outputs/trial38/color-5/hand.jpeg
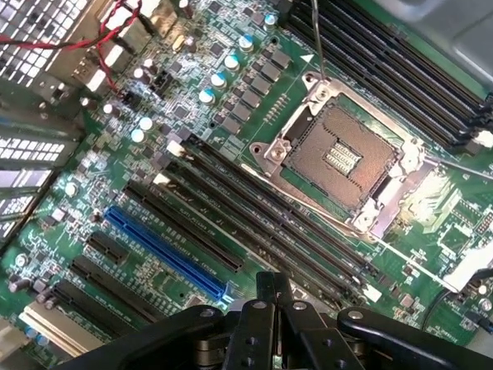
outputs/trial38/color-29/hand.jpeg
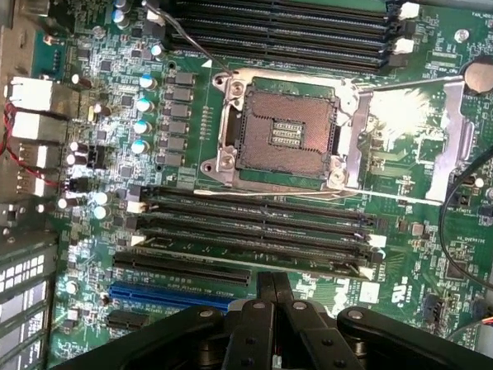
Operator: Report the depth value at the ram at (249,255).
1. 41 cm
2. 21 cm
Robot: 2. 21 cm
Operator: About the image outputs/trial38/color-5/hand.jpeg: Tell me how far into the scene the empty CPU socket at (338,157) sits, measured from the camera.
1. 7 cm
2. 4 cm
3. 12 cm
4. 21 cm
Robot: 4. 21 cm
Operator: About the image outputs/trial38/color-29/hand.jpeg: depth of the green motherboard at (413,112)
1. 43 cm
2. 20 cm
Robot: 2. 20 cm
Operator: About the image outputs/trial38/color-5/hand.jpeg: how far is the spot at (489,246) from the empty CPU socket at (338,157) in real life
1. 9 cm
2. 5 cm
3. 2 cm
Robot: 1. 9 cm
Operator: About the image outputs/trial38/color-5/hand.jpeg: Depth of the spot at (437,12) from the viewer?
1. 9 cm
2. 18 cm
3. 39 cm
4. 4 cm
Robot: 2. 18 cm
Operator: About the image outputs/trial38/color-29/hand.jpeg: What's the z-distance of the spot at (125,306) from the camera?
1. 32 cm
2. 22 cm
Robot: 2. 22 cm
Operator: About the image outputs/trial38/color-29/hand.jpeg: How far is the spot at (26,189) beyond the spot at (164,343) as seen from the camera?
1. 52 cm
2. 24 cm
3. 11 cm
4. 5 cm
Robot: 3. 11 cm
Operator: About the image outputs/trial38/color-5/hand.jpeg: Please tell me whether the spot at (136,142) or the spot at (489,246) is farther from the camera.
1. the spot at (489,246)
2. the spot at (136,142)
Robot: 2. the spot at (136,142)
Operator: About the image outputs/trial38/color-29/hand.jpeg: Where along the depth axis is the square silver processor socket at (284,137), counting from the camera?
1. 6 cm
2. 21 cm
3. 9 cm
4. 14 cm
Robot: 2. 21 cm
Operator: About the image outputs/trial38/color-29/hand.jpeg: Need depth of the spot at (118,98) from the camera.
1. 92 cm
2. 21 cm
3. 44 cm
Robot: 2. 21 cm
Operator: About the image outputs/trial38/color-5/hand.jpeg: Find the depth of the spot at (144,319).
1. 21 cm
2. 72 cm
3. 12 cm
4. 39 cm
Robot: 1. 21 cm
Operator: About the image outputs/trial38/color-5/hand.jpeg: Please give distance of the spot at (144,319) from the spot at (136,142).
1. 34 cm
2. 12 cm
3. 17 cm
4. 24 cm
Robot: 2. 12 cm
